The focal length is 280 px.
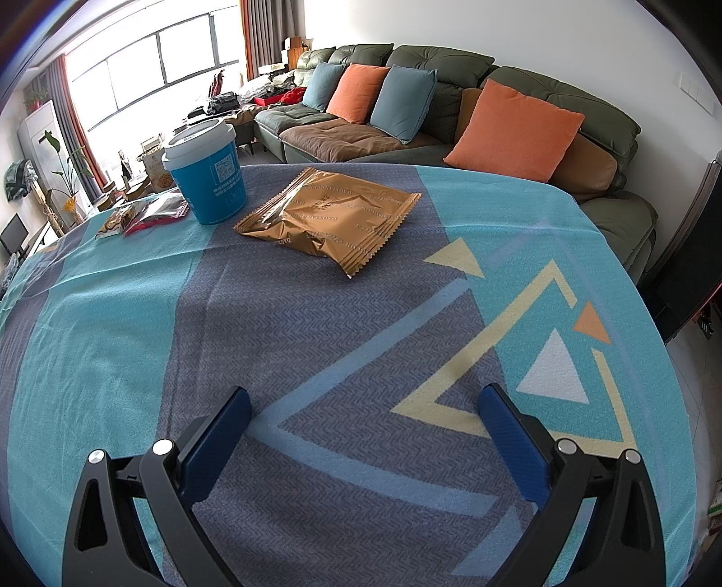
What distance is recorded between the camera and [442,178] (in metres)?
0.224

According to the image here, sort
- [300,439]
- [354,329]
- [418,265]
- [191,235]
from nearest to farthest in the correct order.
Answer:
[300,439] < [354,329] < [418,265] < [191,235]

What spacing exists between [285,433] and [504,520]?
10.0 centimetres

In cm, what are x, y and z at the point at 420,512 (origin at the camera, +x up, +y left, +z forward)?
(-7.7, -2.2, 8.5)

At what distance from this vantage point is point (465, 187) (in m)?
0.217

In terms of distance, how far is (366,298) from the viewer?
0.146m

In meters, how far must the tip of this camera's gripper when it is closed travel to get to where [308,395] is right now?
0.028

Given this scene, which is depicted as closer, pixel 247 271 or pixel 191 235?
pixel 247 271

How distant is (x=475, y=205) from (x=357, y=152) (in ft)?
3.165

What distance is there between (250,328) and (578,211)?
317mm

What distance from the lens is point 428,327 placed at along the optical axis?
13.5 cm

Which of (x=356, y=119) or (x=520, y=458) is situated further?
(x=356, y=119)

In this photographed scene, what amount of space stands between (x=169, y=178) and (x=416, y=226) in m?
1.117

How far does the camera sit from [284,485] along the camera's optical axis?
0.092 metres

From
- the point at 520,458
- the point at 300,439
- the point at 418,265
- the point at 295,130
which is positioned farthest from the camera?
the point at 295,130

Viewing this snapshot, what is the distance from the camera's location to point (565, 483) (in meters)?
0.046

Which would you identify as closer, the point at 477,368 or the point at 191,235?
the point at 477,368

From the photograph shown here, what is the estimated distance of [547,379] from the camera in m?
0.114

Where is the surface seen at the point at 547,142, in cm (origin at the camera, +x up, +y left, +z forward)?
(54.5, -58.7, 61.1)

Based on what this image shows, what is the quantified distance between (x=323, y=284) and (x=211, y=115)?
293.4cm

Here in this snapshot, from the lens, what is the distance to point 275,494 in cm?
9.0

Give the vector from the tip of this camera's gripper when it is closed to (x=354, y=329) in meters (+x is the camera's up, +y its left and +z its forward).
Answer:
(0.029, 0.005, 0.006)

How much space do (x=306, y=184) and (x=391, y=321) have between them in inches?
5.06

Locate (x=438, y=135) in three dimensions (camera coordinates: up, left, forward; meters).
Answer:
(0.830, -0.356, 1.073)

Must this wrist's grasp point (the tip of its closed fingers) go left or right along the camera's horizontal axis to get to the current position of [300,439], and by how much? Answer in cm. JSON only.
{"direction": "left", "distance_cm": 2.7}

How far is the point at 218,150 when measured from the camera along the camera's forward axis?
14.8 centimetres

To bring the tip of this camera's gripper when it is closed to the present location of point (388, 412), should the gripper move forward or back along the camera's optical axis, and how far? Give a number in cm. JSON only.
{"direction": "back", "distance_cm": 1.8}
